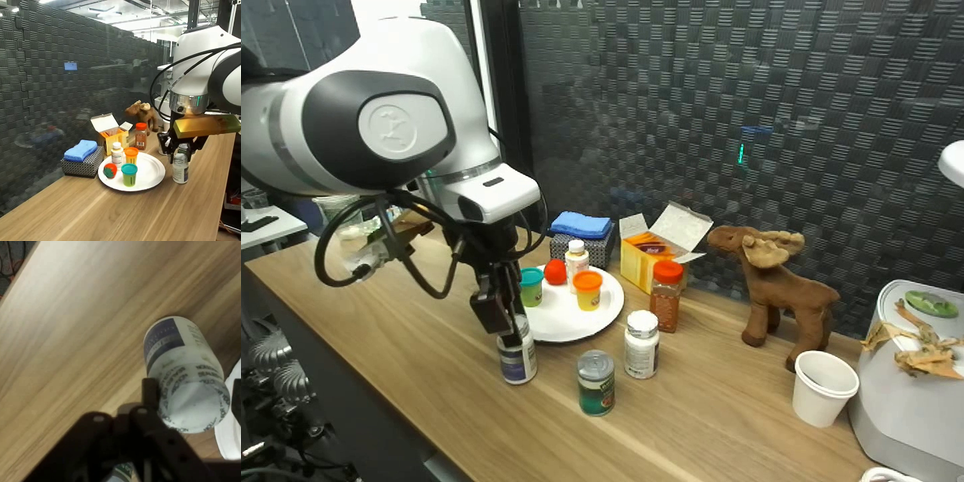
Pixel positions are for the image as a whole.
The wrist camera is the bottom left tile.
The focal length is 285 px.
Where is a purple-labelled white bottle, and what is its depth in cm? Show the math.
Position in the image: (181, 349)
Endpoints: (158, 382), (219, 363)
Span in the image = sqrt((219 - 158)^2 + (382 - 363)^2) = 64 px
Real span: about 3.6 cm
Depth = focal length * real span / span in the image = 285 * 3.6 / 64 = 16.0 cm
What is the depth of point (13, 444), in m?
0.290
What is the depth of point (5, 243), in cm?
120.6
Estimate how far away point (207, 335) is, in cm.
22.6
